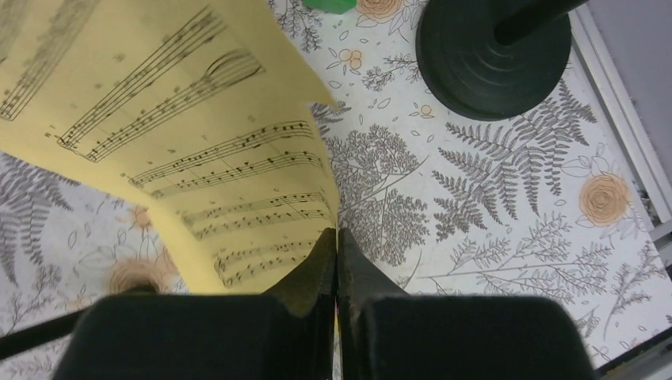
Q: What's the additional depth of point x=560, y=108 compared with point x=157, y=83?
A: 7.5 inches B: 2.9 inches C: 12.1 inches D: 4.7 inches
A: B: 2.9 inches
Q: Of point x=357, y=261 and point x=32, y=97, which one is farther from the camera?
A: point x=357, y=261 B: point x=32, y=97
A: B: point x=32, y=97
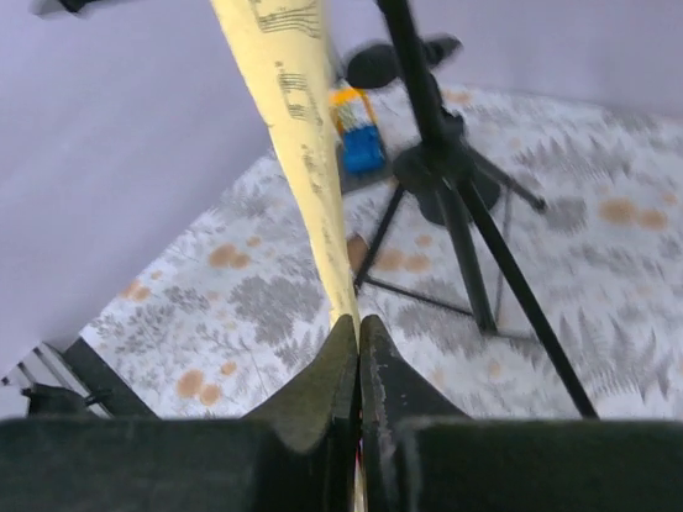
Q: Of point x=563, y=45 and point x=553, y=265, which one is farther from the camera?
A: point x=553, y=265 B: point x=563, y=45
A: B: point x=563, y=45
